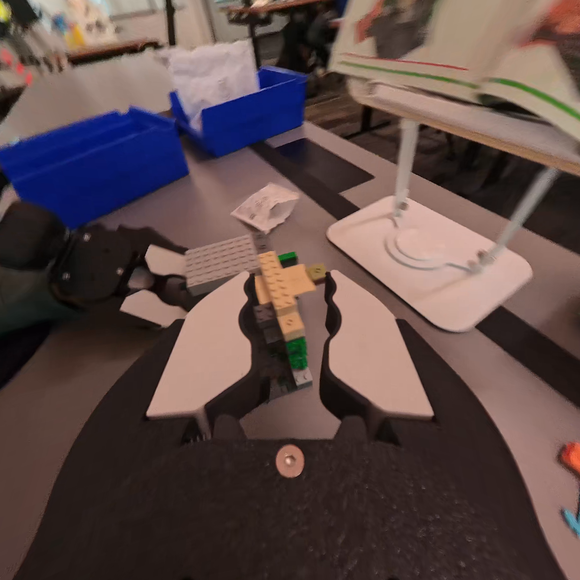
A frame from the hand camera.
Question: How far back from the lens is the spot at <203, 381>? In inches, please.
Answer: 2.7

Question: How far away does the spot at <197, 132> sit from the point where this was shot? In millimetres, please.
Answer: 552

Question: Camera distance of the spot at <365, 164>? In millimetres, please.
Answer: 501

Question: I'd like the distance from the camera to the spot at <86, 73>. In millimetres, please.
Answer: 1138

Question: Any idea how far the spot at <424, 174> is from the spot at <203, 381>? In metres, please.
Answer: 2.140

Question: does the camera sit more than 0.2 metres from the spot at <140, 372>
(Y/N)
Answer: N.

